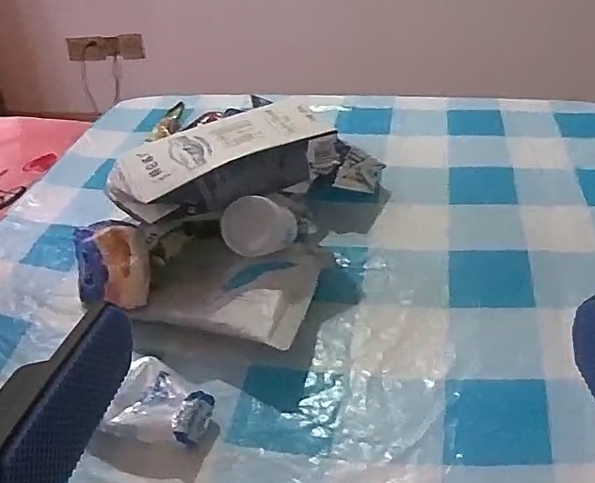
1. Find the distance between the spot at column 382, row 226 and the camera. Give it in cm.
41.0 centimeters
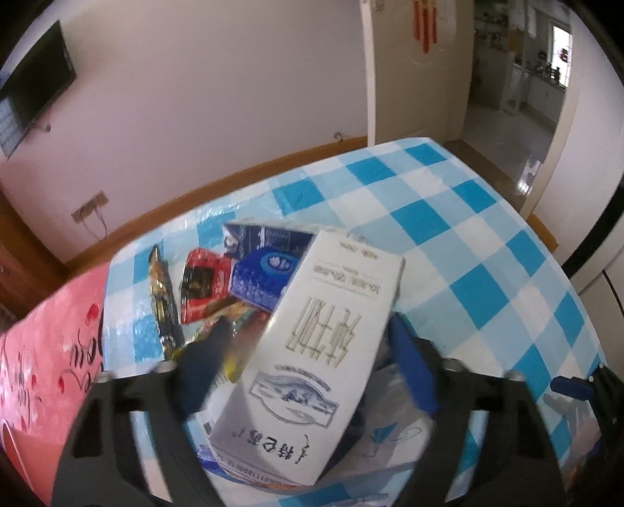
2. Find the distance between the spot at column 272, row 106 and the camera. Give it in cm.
107.9 centimeters
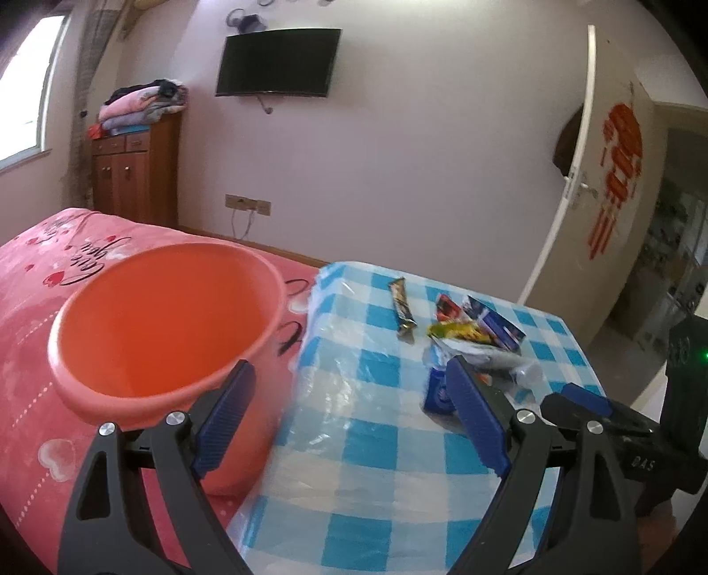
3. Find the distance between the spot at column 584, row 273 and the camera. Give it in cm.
108.7 centimeters
